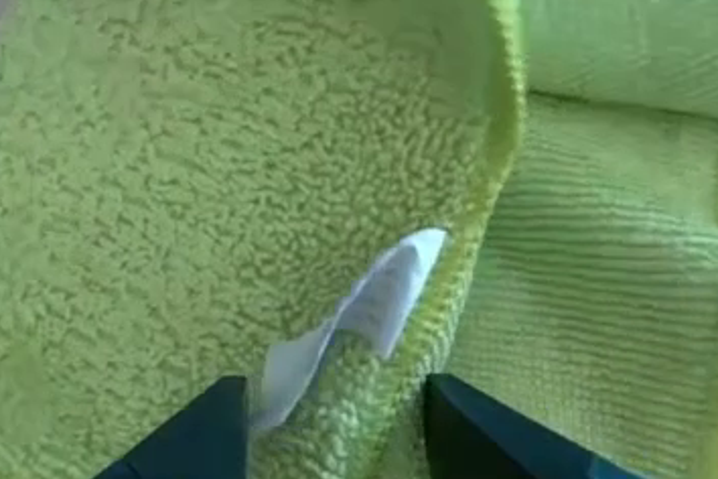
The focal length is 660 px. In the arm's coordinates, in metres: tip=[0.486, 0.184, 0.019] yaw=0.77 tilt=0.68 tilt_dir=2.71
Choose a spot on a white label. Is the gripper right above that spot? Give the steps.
White label: at (376, 307)
Going straight down, the gripper lands at: (339, 402)
Offset right in the picture ≈ 0.008 m
Offset up in the picture ≈ 0.015 m
Picture right, in the arm's axes = (cos(yaw), sin(yaw)) = (cos(0.77), sin(0.77)) = (0.718, 0.696)
Picture up, in the arm's axes = (-sin(yaw), cos(yaw)) = (-0.696, 0.718)
Move = offset right × picture right + offset up × picture up = 0.008 × (0.718, 0.696) + 0.015 × (-0.696, 0.718) = (-0.005, 0.016) m
New position = tip + move = (0.486, 0.184) + (-0.005, 0.016) = (0.481, 0.200) m
Length of the move = √((-0.005)² + 0.016²) = 0.017 m
Lined up (within 0.02 m)? 0.017 < 0.02, so yes
